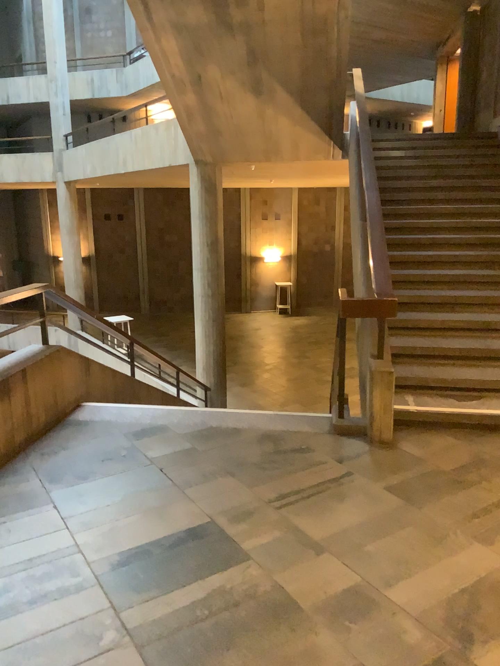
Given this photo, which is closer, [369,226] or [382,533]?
[382,533]

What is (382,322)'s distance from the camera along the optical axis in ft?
11.5

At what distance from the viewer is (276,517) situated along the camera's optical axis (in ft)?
8.79

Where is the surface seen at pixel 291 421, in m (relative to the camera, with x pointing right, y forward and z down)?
(0.30, 3.89, 0.68)

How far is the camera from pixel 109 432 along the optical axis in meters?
3.68

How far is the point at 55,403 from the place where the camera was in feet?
12.6

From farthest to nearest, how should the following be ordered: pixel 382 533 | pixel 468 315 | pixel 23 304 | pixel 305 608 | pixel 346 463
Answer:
pixel 468 315 → pixel 23 304 → pixel 346 463 → pixel 382 533 → pixel 305 608

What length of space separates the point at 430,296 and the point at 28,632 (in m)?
3.91

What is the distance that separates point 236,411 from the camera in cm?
414

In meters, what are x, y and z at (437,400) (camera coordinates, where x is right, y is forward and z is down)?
(1.33, 3.89, 0.53)

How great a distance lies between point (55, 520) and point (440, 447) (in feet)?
7.38

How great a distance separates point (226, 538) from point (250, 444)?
1.03 metres

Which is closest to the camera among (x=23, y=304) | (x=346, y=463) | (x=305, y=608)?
(x=305, y=608)

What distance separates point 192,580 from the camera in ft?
7.31

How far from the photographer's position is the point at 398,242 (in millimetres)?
4992

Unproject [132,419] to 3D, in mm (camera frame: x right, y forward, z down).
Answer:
(-822, 3918, 661)

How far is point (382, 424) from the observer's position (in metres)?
3.45

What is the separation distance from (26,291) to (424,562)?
2798mm

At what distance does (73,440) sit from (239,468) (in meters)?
1.14

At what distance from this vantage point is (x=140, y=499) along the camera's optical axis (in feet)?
9.31

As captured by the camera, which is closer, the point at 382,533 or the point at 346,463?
the point at 382,533

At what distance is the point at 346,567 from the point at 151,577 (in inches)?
31.8
